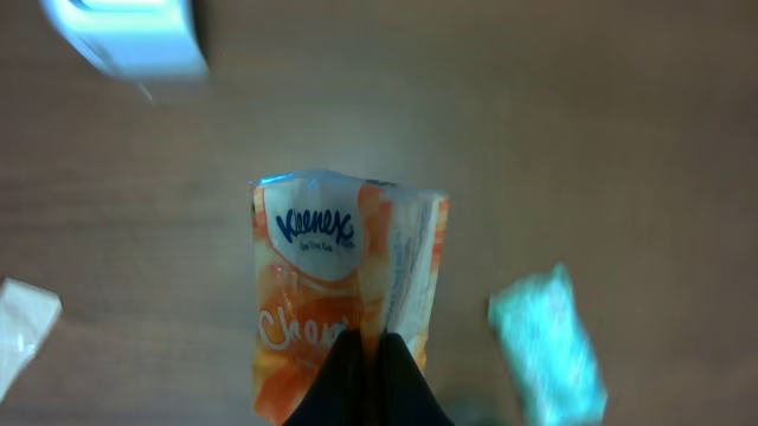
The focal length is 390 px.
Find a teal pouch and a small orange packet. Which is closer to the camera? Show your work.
Teal pouch: at (535, 321), depth ≈ 34.2 cm
Small orange packet: at (348, 231), depth ≈ 9.1 cm
Compare the depths: 9.1 < 34.2
Closer to the camera: small orange packet
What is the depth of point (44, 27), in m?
0.324
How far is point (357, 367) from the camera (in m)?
0.076
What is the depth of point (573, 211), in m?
0.368
